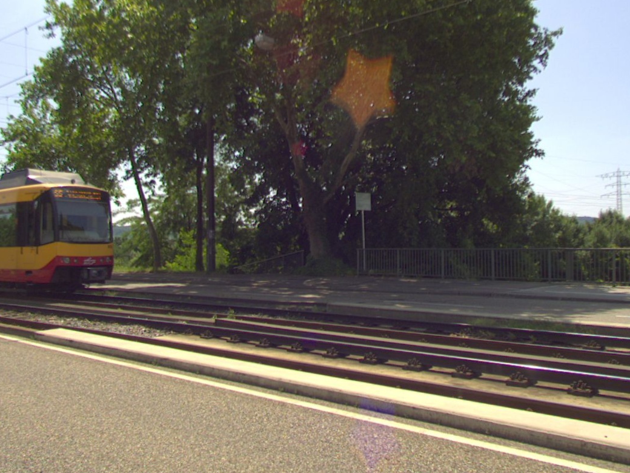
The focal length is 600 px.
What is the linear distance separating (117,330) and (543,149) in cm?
1884

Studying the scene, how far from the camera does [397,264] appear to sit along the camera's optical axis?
82.8 feet

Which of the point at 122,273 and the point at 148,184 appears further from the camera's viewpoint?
the point at 148,184

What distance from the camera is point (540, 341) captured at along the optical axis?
32.5ft

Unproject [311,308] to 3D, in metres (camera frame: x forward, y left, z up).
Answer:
(14.21, 0.09, -1.65)

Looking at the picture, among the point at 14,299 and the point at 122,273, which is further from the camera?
the point at 14,299

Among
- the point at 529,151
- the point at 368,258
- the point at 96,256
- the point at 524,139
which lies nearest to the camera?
the point at 96,256

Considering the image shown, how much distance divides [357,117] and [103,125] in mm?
18688

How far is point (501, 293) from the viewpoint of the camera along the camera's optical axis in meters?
17.9

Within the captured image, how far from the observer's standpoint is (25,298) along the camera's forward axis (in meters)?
18.7

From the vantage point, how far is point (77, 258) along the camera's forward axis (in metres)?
16.3

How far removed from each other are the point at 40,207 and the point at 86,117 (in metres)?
21.1

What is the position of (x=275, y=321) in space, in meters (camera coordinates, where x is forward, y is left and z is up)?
(11.88, 0.77, -1.63)

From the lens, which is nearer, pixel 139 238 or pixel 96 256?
pixel 96 256

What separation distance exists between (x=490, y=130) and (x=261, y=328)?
1580cm

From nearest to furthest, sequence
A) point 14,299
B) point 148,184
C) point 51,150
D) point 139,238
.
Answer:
point 139,238 < point 14,299 < point 148,184 < point 51,150

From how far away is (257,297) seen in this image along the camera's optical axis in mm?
18767

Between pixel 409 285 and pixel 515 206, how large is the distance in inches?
589

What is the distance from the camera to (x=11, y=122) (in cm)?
4162

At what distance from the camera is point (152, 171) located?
36280 mm

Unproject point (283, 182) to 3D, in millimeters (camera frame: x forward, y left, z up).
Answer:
(32151, 1669, 2788)

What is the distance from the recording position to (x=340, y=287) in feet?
73.2

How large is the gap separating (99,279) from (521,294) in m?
12.1
